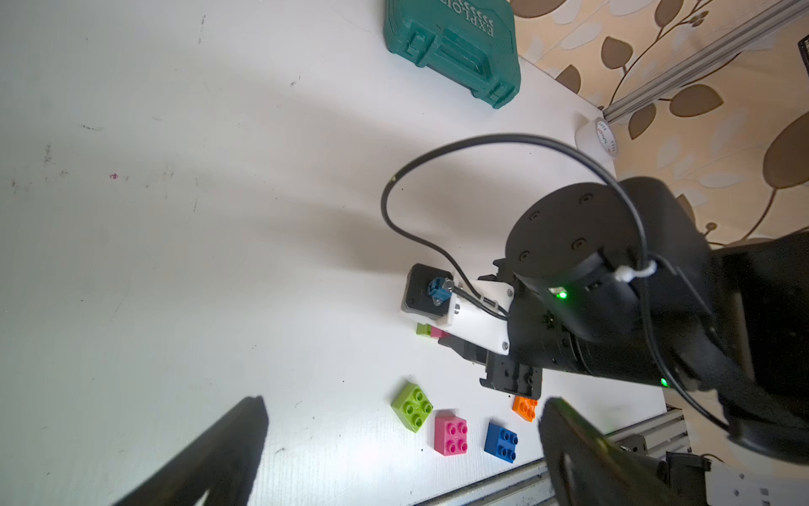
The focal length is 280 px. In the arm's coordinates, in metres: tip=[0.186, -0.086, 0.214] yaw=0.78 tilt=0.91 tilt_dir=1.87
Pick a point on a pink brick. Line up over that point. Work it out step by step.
Pink brick: at (451, 426)
Spot straight below the gripper: (288, 371)
Gap right in the picture ≈ 0.174 m
Gap up in the picture ≈ -0.058 m
Picture right, in the arm's axes = (cos(yaw), sin(yaw)) = (cos(0.78), sin(0.78)) = (0.711, 0.703)
Picture up, in the arm's axes = (-sin(yaw), cos(yaw)) = (-0.703, 0.711)
Move = gap right × picture right + gap up × picture up = 0.174 × (0.711, 0.703) + (-0.058) × (-0.703, 0.711) = (0.164, 0.081) m
Goal = tip + move = (0.186, -0.086) + (0.164, 0.081) = (0.350, -0.005) m
Distance to move = √(0.164² + 0.081²) = 0.183 m
Lined up to begin with (within 0.02 m)? 0.183 ≥ 0.02, so no
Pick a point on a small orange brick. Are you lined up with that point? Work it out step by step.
Small orange brick: at (521, 408)
Spot straight below the gripper: (288, 371)
Gap right in the picture ≈ 0.302 m
Gap up in the picture ≈ -0.054 m
Picture right, in the arm's axes = (cos(yaw), sin(yaw)) = (cos(0.78), sin(0.78)) = (0.711, 0.703)
Picture up, in the arm's axes = (-sin(yaw), cos(yaw)) = (-0.703, 0.711)
Move = gap right × picture right + gap up × picture up = 0.302 × (0.711, 0.703) + (-0.054) × (-0.703, 0.711) = (0.253, 0.174) m
Goal = tip + move = (0.186, -0.086) + (0.253, 0.174) = (0.439, 0.088) m
Distance to move = √(0.253² + 0.174²) = 0.307 m
Lined up (within 0.02 m)? 0.307 ≥ 0.02, so no
